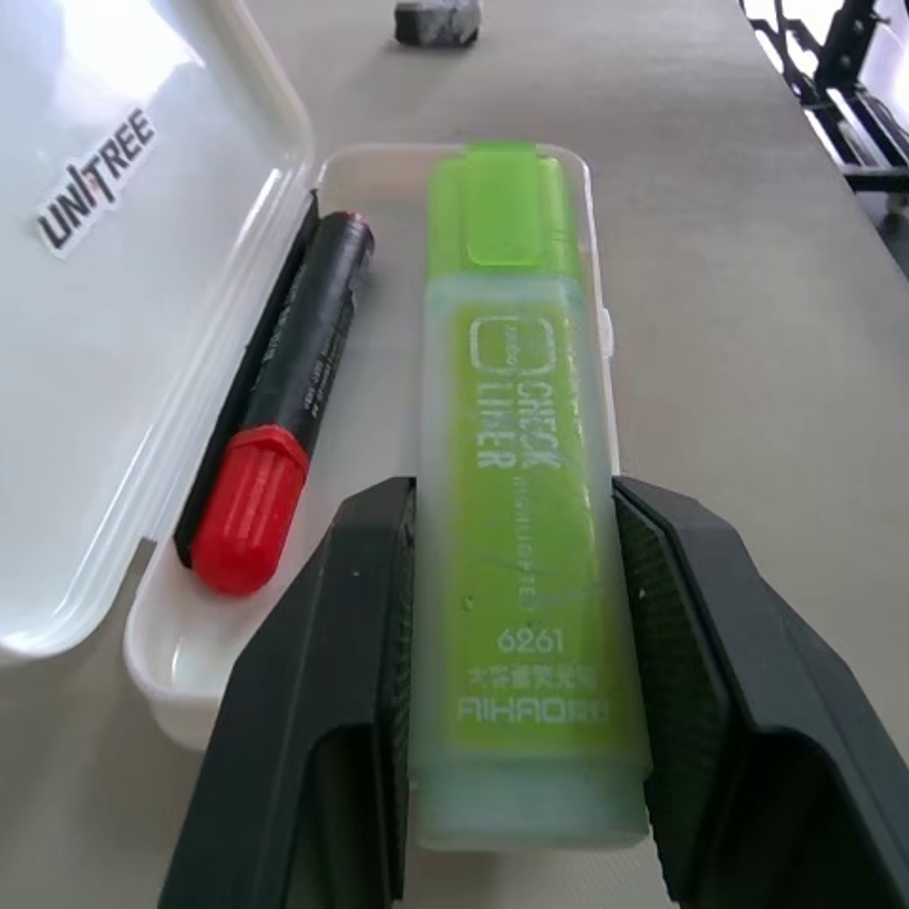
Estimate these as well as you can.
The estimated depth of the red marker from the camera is 6 inches.
